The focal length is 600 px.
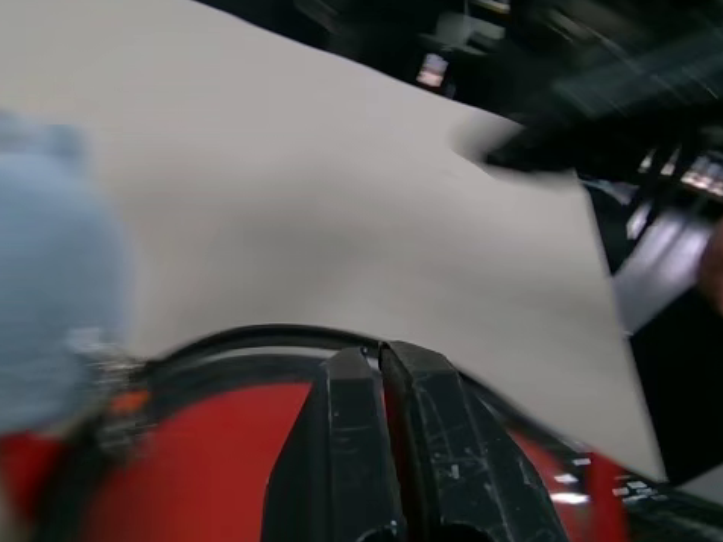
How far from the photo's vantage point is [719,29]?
14.1 centimetres

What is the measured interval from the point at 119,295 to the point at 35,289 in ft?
0.080

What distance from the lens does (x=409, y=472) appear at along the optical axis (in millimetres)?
68

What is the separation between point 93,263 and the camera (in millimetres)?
153

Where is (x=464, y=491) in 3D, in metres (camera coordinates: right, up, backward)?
(0.011, -0.023, -0.063)

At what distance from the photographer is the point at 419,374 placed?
3.13 inches

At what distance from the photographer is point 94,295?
15.5 centimetres

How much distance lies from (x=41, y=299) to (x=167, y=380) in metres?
0.048

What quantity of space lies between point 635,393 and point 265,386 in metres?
0.191

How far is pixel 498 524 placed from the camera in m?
0.060

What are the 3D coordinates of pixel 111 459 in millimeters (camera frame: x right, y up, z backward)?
(-66, -50, -152)

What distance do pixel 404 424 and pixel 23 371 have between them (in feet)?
0.388

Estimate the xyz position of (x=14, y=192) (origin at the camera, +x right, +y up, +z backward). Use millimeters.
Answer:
(-86, 20, -142)

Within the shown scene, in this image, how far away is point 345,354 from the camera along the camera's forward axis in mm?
86

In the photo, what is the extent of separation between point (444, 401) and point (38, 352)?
119 mm

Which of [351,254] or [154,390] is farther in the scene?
[351,254]

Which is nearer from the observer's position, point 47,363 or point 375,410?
point 375,410

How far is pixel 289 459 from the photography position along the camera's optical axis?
0.069 meters

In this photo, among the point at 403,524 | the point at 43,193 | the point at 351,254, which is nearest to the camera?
the point at 403,524

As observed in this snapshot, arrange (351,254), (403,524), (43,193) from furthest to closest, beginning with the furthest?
(351,254) > (43,193) > (403,524)

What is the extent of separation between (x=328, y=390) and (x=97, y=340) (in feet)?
0.347

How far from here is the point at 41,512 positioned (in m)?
0.138

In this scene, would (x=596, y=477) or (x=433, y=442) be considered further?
(x=596, y=477)
